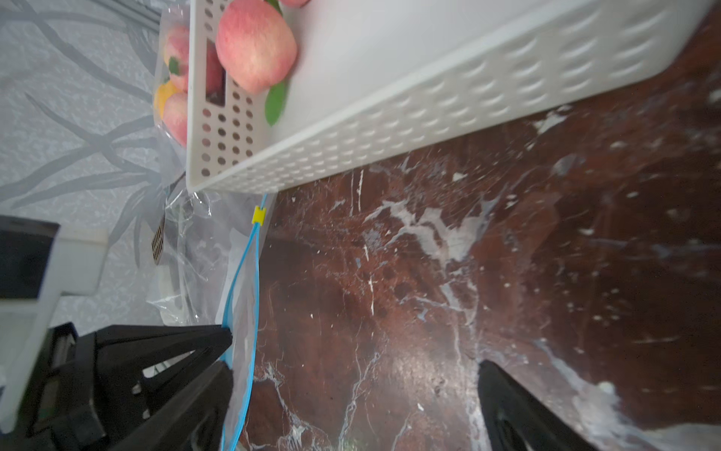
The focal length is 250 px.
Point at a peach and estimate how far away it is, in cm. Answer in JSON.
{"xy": [256, 44], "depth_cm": 22.9}
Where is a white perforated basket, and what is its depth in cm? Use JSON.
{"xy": [514, 68], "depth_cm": 9.2}
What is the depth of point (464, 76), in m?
0.094
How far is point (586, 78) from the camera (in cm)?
10.4
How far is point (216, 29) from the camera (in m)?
0.279
